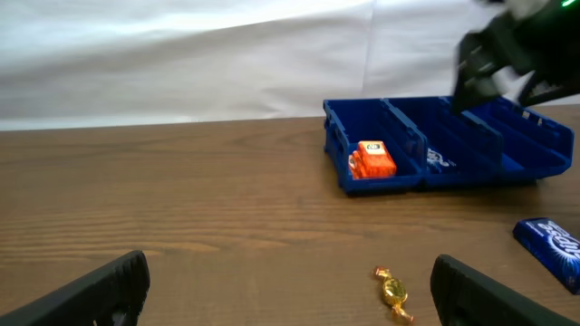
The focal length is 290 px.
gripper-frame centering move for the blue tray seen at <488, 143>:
Right by 0.245 metres; down by 0.071 metres
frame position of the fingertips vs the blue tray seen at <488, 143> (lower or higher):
Lower
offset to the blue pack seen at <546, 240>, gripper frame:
Right by 0.254 metres; down by 0.125 metres; forward by 0.173 metres
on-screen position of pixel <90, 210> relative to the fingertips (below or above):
Above
